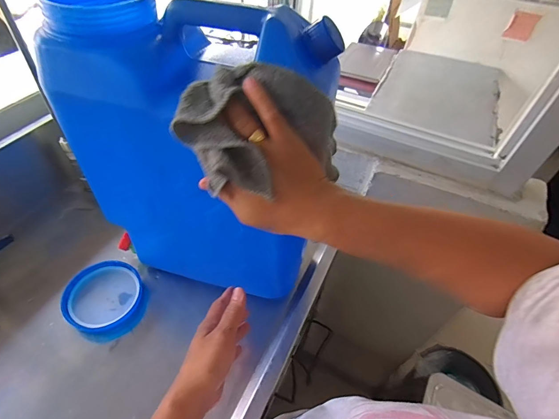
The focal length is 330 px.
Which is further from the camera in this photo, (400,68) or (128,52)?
(400,68)

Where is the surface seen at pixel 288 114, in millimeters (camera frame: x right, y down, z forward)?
(7, -85, 295)

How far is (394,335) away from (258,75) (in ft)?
3.04

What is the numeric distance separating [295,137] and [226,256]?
289 millimetres

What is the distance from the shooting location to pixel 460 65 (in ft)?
4.03

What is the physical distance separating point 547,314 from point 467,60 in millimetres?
1263

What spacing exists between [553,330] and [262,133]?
0.26 m

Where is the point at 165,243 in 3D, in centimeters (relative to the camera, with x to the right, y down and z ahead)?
(-18.6, 5.5, 52.1)

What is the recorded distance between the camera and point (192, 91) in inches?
11.77

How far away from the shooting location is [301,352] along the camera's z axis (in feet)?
4.21

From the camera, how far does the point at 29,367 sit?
473 mm

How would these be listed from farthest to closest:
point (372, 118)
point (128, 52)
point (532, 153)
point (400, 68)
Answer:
point (400, 68), point (372, 118), point (532, 153), point (128, 52)

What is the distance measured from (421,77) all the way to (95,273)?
3.594 feet

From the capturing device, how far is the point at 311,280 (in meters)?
0.58

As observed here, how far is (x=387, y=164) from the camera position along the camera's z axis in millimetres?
661

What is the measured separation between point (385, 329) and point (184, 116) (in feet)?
3.02

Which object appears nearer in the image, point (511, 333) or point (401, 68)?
point (511, 333)

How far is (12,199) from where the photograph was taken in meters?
0.59

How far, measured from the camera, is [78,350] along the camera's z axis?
1.616 feet

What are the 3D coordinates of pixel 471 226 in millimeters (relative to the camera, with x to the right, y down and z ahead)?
(166, 15, 297)

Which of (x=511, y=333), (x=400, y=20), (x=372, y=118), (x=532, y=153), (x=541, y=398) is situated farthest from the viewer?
(x=400, y=20)

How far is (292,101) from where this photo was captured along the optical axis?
29.3 centimetres

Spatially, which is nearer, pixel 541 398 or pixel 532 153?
pixel 541 398
